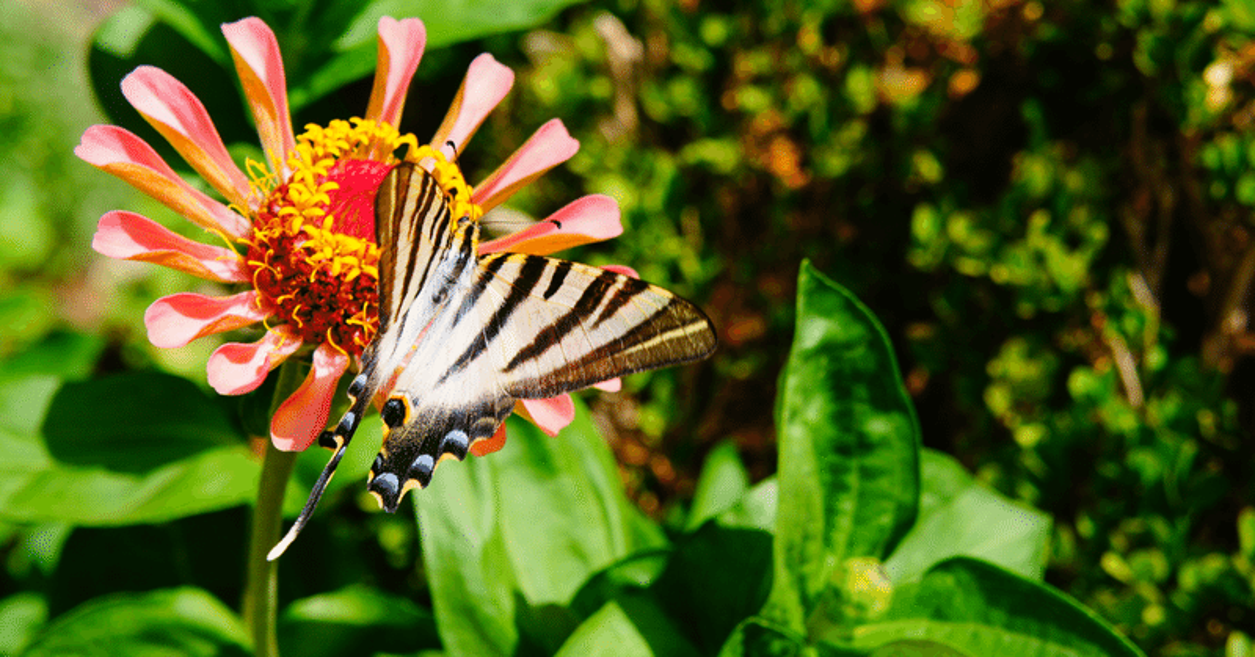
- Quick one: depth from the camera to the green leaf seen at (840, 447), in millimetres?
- 133 mm
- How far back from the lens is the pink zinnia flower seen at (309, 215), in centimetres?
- 12.6 cm
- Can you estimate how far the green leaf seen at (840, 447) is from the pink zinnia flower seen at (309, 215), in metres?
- 0.068 m
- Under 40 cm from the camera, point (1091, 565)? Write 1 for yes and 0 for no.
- 1
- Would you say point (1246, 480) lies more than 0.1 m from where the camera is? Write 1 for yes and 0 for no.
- 1
